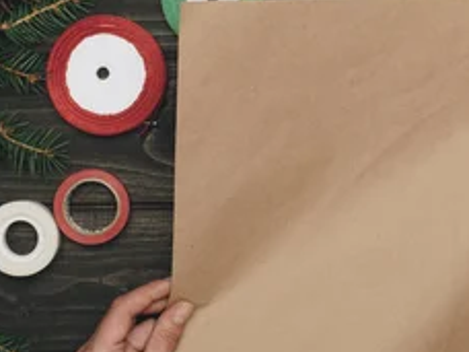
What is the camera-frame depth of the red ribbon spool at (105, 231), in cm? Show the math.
Opposite edges: (51, 208), (131, 208)
Real size across the line of sight: about 8.6 cm
Size in pixels = 131 - 51 = 80 px
Focal length: about 900 px
Depth = focal length * real size / size in pixels = 900 * 8.6 / 80 = 96.8 cm
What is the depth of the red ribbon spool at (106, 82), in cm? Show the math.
Opposite edges: (106, 14), (106, 137)
Real size across the line of sight: about 13.2 cm
Size in pixels = 137 - 14 = 123 px
Depth = focal length * real size / size in pixels = 900 * 13.2 / 123 = 96.6 cm
